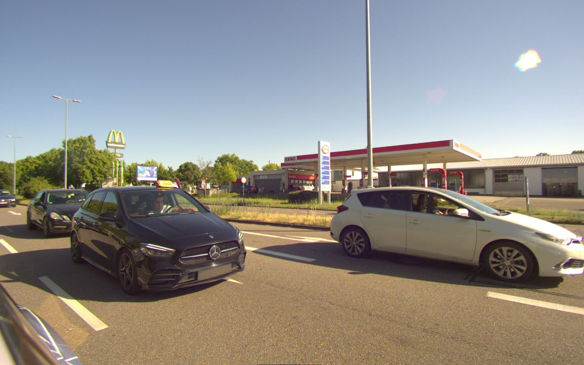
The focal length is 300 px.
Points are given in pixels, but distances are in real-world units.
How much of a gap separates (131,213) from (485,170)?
55226 mm

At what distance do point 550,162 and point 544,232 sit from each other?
52331 millimetres

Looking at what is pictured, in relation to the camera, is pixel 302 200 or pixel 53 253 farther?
pixel 302 200

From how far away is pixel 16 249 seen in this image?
7597 mm

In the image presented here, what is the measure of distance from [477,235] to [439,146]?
98.0 feet

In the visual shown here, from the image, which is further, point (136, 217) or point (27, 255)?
point (27, 255)

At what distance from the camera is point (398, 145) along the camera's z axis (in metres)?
34.4

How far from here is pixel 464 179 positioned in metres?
41.0

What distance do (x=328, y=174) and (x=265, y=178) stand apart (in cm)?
2742

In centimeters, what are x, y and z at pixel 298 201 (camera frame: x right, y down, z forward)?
(119, 205, 3272)

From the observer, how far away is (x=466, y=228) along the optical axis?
4.92m

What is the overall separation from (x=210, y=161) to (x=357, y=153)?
2312 cm

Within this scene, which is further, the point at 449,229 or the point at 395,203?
the point at 395,203

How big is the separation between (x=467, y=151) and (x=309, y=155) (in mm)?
19476

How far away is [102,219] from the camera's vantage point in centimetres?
467

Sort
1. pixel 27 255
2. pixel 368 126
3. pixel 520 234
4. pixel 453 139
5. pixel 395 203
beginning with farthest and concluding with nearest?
pixel 453 139, pixel 368 126, pixel 27 255, pixel 395 203, pixel 520 234

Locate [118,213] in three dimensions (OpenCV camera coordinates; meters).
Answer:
(-3.07, 0.57, 5.52)

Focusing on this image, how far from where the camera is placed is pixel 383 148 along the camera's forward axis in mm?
35609

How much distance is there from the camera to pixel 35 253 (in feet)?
23.6

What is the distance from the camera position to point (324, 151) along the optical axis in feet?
104

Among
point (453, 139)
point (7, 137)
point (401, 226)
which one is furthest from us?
point (7, 137)

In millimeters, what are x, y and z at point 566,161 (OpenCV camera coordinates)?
(40316, -2856, 43793)

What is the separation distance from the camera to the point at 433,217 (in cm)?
530
